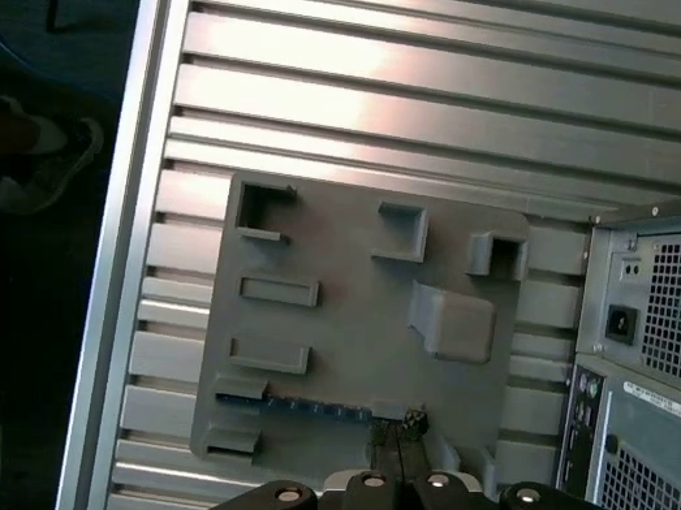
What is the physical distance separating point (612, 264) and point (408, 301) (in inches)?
5.77

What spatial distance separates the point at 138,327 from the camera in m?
0.383

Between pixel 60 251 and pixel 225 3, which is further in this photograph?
pixel 60 251

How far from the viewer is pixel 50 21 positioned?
1.208 metres

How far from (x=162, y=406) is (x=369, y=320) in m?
0.162

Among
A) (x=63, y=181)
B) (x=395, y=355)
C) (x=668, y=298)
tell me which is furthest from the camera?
(x=63, y=181)

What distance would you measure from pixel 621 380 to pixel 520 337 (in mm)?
84

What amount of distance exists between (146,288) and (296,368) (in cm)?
12.5

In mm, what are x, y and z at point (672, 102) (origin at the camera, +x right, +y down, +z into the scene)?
(249, -115, 370)

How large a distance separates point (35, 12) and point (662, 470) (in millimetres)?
1475

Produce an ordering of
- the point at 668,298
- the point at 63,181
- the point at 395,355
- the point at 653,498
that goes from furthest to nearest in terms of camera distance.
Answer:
the point at 63,181, the point at 395,355, the point at 668,298, the point at 653,498

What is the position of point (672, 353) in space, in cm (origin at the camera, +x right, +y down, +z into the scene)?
(18.4, 5.5, 27.7)

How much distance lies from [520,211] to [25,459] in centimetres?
127.4

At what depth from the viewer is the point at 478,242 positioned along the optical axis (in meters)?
0.352

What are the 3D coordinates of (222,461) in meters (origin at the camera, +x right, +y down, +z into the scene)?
(-0.079, 0.138, 0.351)

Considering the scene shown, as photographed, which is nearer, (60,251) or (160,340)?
(160,340)

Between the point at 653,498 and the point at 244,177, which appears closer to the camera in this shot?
the point at 653,498

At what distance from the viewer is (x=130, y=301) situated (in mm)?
381

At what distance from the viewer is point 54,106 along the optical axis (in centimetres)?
121.0

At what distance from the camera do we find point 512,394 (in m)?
0.373

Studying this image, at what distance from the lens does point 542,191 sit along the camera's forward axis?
376 mm

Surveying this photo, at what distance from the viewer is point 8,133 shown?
1040 mm

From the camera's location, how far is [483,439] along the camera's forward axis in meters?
0.369
